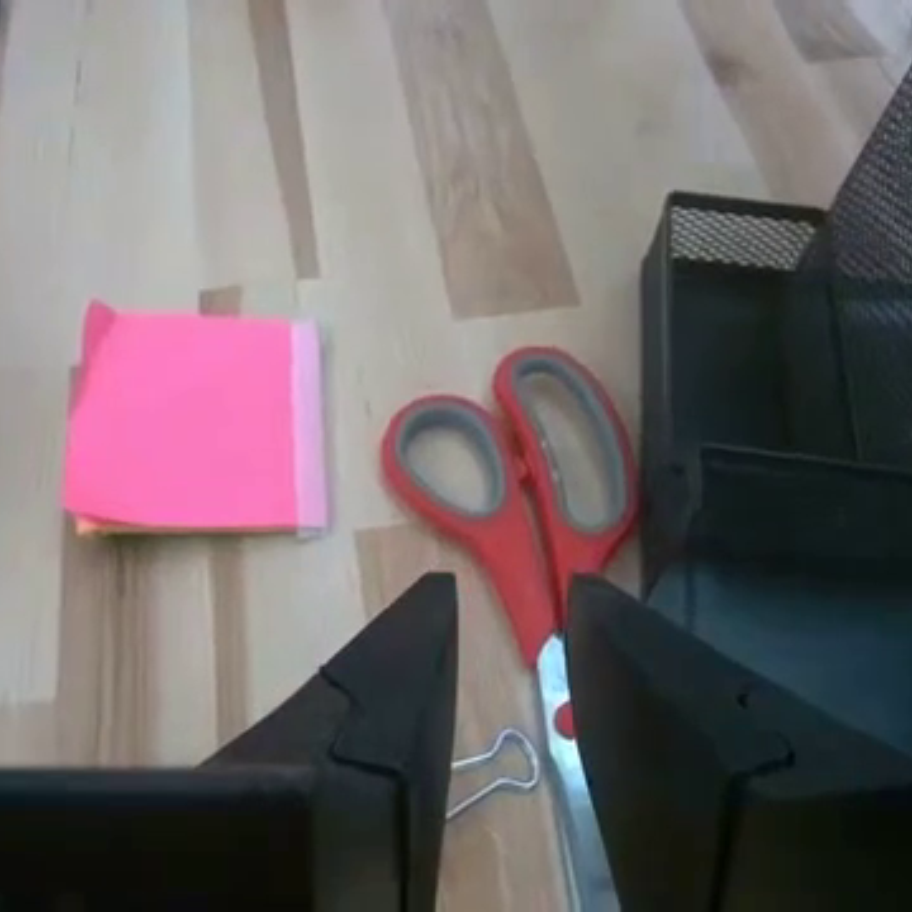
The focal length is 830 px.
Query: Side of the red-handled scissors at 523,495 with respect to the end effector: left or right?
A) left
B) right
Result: B)
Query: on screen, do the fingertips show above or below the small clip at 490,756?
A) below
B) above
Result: B)
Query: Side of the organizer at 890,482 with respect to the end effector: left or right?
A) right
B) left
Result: A)
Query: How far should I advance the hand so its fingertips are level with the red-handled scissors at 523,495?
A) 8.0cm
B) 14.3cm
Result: B)
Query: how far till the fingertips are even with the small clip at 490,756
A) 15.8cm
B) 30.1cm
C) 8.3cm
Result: C)
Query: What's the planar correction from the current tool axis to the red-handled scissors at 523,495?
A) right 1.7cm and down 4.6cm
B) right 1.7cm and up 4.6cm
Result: A)
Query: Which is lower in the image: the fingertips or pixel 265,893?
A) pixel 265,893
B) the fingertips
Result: A)
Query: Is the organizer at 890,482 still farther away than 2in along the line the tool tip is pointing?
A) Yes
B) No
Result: A)
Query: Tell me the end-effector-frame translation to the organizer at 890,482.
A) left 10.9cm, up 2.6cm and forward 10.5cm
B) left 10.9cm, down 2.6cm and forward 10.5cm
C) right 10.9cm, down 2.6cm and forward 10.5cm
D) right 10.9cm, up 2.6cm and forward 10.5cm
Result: C)
